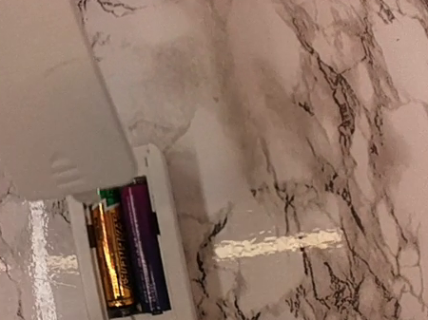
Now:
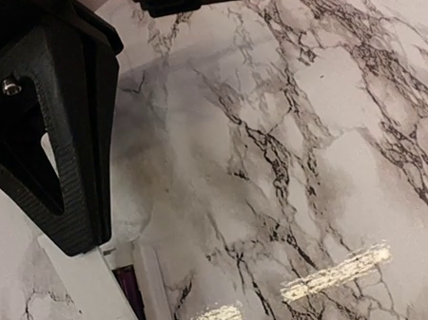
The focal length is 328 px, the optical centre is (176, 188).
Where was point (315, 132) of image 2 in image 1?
[385, 90]
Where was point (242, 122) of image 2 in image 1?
[314, 52]
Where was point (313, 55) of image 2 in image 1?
[392, 16]
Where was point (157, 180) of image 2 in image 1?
[205, 85]
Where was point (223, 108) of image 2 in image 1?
[295, 31]
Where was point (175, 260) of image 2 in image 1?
[212, 186]
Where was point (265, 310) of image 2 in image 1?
[305, 269]
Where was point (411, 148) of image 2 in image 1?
out of view
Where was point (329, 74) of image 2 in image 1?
[404, 40]
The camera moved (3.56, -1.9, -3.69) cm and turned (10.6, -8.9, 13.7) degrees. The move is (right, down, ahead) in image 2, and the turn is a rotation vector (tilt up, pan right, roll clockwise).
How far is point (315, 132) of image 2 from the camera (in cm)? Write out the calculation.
In image 1: (385, 90)
Lens distortion: too large to triangulate
Depth ≈ 16.0 cm
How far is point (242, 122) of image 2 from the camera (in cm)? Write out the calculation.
In image 1: (314, 52)
Lens distortion: too large to triangulate
Depth ≈ 17.2 cm
